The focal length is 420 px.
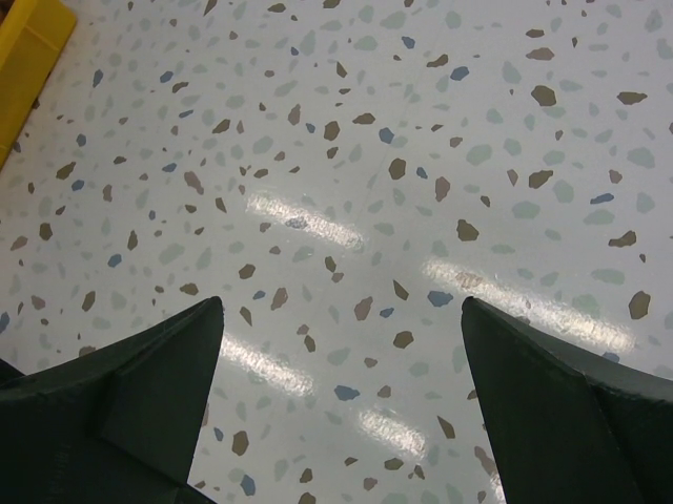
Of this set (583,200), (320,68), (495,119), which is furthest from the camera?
(320,68)

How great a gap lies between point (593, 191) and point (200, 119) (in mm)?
353

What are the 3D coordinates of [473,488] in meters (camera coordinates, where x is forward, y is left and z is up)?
(0.287, -0.090, -0.161)

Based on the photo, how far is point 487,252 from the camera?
31.6 cm

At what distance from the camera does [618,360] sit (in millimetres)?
281

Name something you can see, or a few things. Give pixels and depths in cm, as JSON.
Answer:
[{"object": "crate", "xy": [26, 42], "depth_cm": 42.7}]

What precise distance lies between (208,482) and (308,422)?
9.8 cm

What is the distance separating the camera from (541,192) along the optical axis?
0.316m

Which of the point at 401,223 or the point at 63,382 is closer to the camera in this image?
the point at 63,382

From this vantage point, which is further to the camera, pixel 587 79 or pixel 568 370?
pixel 587 79

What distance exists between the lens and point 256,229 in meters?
0.366

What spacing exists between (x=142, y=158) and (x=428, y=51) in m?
0.292

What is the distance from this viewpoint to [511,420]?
107 mm

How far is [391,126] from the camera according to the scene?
35.5cm

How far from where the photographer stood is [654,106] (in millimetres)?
308

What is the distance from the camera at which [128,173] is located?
0.412 metres

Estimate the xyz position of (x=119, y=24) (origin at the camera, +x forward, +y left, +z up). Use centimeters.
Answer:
(45.7, 25.2, 26.2)

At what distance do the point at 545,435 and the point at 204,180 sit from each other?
366 millimetres
